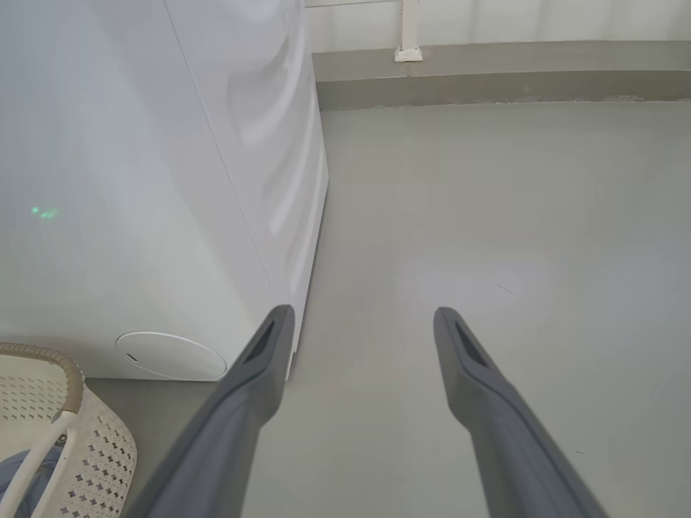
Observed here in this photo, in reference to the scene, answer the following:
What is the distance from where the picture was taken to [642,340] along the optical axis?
0.387 metres

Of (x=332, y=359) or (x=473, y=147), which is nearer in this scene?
(x=332, y=359)

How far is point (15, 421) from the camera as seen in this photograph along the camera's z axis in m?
0.403

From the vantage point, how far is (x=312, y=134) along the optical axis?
1.651ft

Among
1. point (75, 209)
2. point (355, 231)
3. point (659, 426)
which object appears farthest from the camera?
point (355, 231)

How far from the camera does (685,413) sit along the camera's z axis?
0.328m

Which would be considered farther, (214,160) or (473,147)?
(473,147)

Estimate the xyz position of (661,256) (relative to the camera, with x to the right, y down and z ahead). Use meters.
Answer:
(0.439, -0.003, 0.464)

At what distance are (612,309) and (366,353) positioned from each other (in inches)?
12.17

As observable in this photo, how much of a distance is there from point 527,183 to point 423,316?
333mm

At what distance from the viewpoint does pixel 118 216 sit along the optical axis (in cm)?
21.7

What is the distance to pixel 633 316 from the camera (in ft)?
1.339

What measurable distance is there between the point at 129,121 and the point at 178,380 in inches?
13.48

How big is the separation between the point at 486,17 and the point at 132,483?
1.104 metres

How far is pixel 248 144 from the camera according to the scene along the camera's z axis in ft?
0.919

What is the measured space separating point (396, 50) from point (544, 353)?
79.2cm

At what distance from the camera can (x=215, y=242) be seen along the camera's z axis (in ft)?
0.767

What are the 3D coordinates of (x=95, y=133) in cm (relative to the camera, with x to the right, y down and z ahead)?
(-12.7, -6.4, 17.6)

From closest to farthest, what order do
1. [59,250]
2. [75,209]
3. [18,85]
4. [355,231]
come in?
[18,85]
[75,209]
[59,250]
[355,231]

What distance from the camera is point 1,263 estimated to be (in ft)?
0.849

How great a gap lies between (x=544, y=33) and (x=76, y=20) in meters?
1.053

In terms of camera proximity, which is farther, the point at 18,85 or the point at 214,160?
the point at 214,160

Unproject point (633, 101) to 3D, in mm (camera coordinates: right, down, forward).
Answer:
(651, -358, 754)
